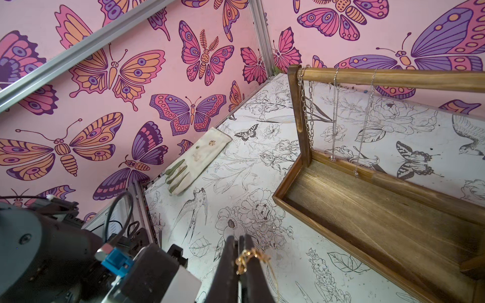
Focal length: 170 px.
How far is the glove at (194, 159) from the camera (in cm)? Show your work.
True size ≈ 25.0 cm
Opposite edges: (168, 186), (222, 132)
Size in the image = √((222 − 168)² + (186 − 132)²) = 76 px
Distance from the camera = focal length × true size ÷ size in the image = 170 × 25.0 ÷ 76 = 55.9 cm
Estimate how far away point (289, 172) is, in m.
0.400
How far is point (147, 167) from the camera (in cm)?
66.6
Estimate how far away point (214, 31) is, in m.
0.599
